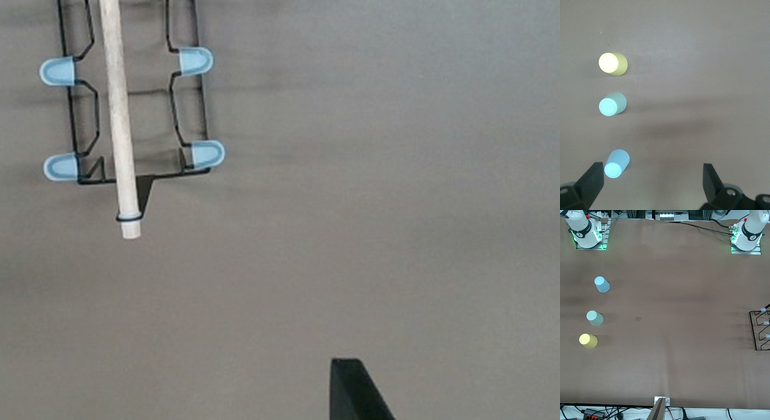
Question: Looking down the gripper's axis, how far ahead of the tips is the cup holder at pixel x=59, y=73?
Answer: 12 inches

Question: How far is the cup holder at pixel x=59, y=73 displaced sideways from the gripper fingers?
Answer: 3 inches to the left

